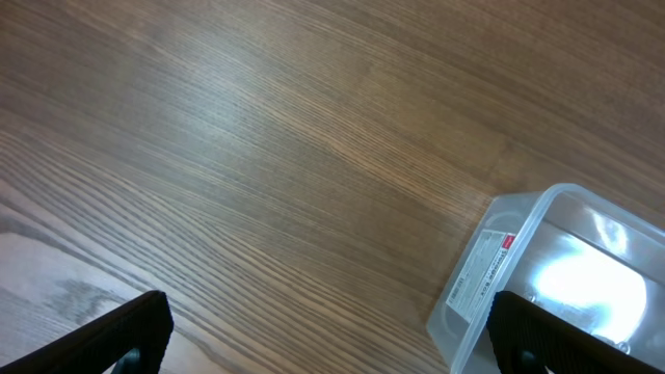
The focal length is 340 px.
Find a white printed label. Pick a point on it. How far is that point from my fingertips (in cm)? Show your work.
Where the fingertips would meet: at (329, 307), depth ≈ 9.5 cm
White printed label: at (483, 263), depth ≈ 30.0 cm
Forward = object depth − fingertip depth = 30.0 − 9.5 = 20.5 cm
Right of the fingertips ≈ 13.5 cm
Down from the fingertips ≈ 3.4 cm
Total distance = √(forward² + right² + down²) = √(20.5² + 13.5² + 3.4²) = 24.8 cm
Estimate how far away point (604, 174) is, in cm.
35.7
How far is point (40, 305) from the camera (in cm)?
33.2
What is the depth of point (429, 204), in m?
0.349
